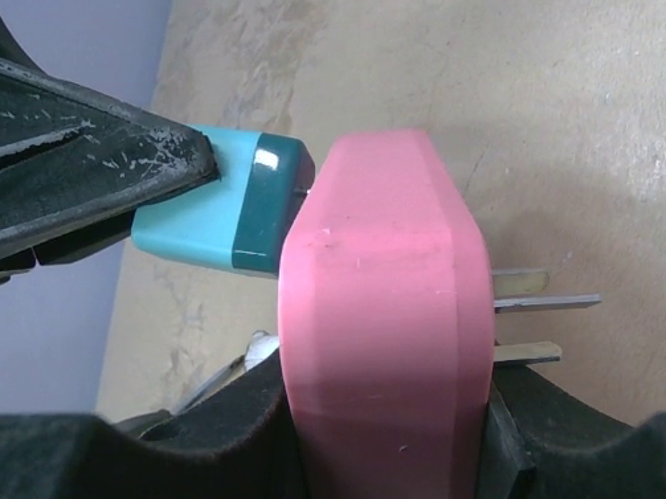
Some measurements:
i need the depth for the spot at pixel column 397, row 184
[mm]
107
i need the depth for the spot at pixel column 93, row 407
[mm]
610
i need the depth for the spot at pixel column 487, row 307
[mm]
81
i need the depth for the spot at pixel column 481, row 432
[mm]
89
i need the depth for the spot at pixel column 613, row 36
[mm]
194
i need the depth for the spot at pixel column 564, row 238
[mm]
198
